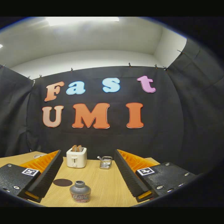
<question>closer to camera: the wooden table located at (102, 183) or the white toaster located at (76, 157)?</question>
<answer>the wooden table</answer>
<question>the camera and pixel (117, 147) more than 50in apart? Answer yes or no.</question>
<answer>no</answer>
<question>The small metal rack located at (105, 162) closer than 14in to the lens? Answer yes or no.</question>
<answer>no</answer>
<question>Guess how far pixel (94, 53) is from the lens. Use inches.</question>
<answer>61.2in</answer>
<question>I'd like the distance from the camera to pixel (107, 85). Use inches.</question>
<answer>43.7in</answer>
